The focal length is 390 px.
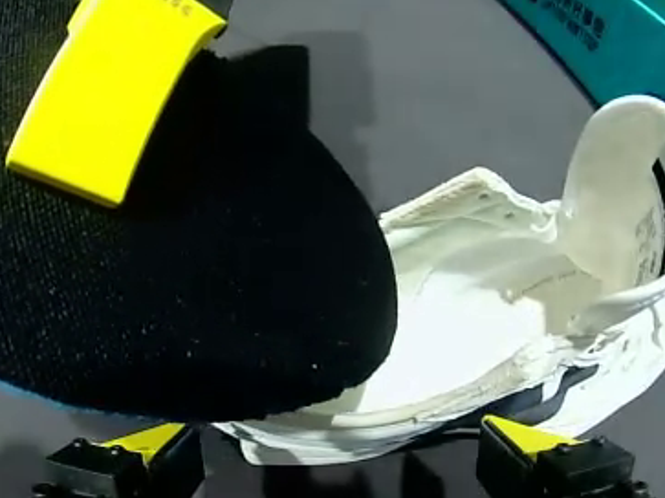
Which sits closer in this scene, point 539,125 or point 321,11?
point 539,125

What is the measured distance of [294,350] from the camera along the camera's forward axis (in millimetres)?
71

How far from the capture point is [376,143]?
306 millimetres

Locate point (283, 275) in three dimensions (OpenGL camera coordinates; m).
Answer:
(-0.009, -0.005, -0.074)

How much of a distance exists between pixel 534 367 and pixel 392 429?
0.048 m

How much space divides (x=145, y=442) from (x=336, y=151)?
0.261 metres

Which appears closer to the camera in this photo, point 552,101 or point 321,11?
point 552,101

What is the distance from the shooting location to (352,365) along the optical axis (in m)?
0.086

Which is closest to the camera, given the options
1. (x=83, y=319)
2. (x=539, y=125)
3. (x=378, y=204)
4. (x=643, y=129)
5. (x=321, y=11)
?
(x=83, y=319)

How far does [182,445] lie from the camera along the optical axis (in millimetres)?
89

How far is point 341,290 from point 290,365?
24 millimetres

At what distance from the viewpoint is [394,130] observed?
315 mm

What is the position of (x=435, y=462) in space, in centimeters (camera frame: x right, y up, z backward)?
(5.4, -11.1, -17.7)

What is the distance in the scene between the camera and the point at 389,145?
0.304m

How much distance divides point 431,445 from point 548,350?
114 millimetres

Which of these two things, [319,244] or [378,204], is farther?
[378,204]

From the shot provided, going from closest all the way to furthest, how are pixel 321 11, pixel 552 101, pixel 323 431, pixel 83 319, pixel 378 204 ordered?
pixel 83 319 < pixel 323 431 < pixel 378 204 < pixel 552 101 < pixel 321 11

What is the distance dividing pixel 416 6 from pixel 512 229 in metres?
0.486

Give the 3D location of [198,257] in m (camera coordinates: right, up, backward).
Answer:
(-0.022, -0.001, -0.061)

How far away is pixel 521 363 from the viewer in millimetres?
98

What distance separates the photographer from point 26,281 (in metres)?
0.038

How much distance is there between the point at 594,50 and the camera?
1.053 ft

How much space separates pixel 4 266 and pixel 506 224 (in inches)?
5.80
